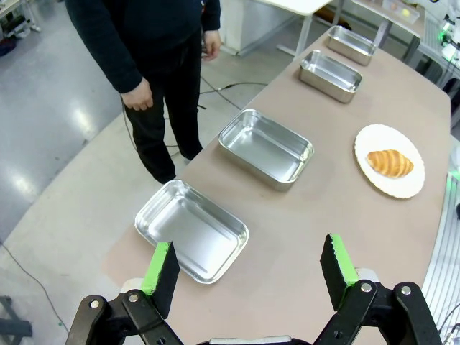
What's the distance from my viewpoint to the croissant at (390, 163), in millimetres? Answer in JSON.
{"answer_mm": 546}

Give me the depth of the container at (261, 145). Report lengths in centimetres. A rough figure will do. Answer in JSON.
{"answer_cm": 60}

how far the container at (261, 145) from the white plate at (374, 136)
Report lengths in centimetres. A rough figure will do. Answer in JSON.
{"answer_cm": 32}

